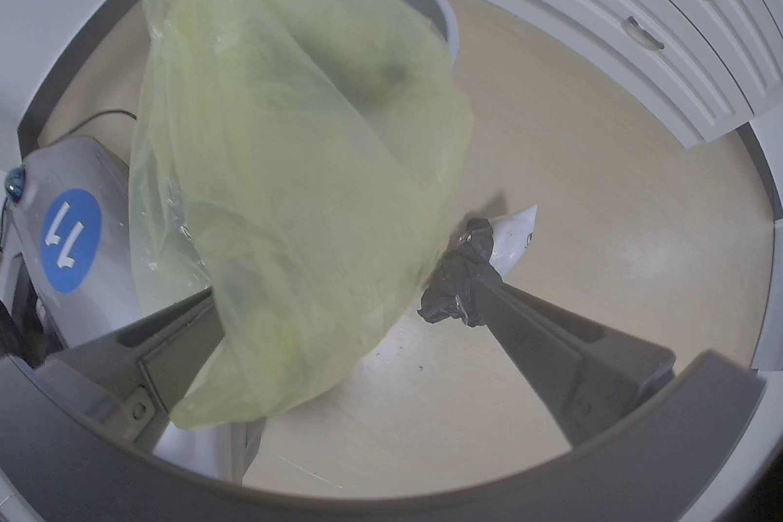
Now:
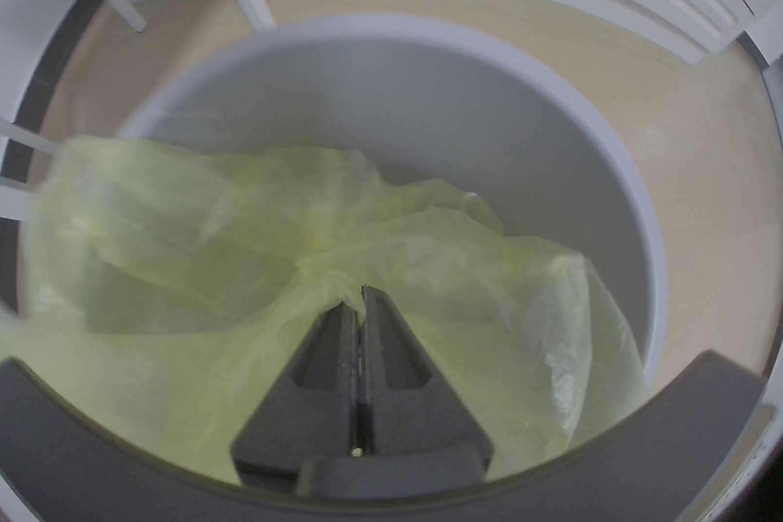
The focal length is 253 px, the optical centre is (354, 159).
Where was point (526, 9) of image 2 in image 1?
[533, 37]
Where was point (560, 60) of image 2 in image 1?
[542, 76]
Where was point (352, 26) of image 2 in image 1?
out of view
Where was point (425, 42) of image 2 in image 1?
out of view
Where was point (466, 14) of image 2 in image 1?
[484, 24]
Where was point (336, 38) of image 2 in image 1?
out of view
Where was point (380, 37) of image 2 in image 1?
out of view
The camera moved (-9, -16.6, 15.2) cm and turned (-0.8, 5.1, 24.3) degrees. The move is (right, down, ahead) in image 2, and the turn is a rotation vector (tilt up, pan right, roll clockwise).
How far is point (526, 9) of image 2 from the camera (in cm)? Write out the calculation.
Match in image 1: (533, 37)
Lens distortion: too large to triangulate
Depth: about 36.8 cm
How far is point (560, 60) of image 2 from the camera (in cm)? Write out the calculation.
Match in image 1: (542, 76)
Lens distortion: too large to triangulate
Depth: about 33.6 cm
